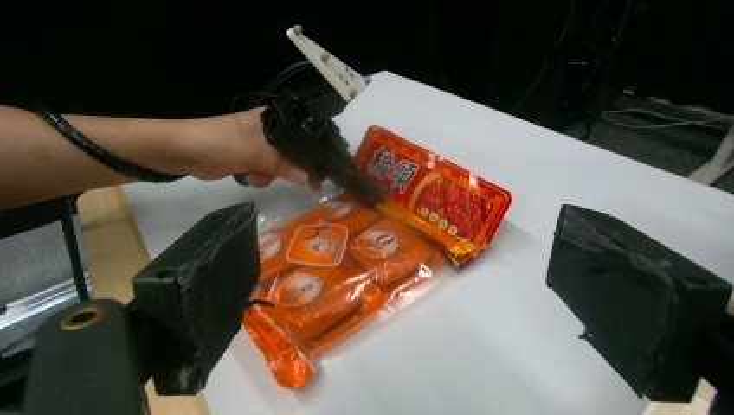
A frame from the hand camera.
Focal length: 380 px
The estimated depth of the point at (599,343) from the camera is 8.0 cm.
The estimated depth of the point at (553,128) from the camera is 166.3 cm.
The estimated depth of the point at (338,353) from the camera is 27.8 cm.
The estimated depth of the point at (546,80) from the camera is 150.5 cm.
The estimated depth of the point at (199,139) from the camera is 34.7 cm.
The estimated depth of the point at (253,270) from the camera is 9.0 cm.
